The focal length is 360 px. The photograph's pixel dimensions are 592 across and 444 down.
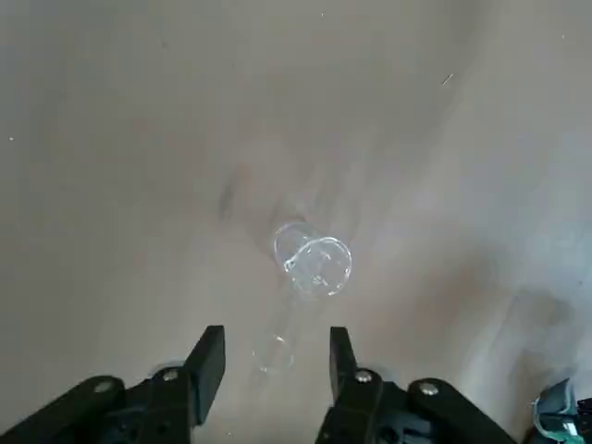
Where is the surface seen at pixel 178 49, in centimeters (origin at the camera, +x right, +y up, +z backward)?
(-8.1, 12.0, -24.0)

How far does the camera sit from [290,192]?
0.298m

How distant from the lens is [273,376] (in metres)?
0.346

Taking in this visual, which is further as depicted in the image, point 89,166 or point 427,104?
point 427,104

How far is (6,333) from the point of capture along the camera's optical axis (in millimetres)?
254

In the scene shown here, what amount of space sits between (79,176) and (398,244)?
0.275 metres

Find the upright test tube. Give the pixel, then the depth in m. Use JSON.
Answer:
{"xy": [310, 262], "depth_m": 0.323}

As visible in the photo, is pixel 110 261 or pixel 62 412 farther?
pixel 110 261

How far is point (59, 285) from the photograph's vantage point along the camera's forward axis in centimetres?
25.7

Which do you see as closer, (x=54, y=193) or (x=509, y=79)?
(x=54, y=193)

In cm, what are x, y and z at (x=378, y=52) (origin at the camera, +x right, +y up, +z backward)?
(6.6, 14.2, -28.9)

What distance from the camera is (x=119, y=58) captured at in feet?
0.757

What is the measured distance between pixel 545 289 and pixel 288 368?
1.133ft

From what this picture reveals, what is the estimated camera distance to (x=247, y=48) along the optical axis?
25.5 centimetres

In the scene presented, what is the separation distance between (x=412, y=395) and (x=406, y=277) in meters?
0.276

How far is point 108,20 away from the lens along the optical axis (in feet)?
0.731

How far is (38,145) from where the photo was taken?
0.751 ft

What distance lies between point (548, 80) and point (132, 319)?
1.471ft
